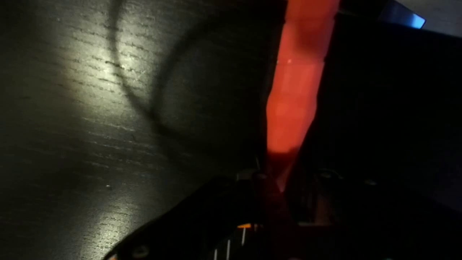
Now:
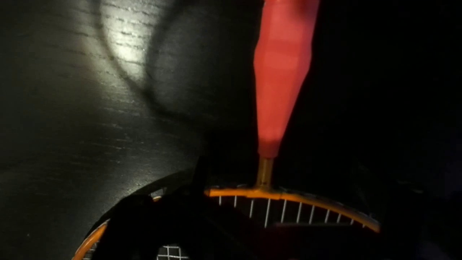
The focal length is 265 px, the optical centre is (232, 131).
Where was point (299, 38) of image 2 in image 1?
moved
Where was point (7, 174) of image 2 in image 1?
out of view
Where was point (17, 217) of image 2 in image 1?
out of view
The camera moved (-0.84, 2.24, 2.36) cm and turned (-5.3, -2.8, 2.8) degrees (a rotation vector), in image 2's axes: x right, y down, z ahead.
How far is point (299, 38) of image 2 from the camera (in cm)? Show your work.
In image 1: it moved, so can't triangulate
Depth ≈ 11.4 cm
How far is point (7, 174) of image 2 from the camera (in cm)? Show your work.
In image 1: out of view, so can't triangulate
Depth ≈ 18.1 cm
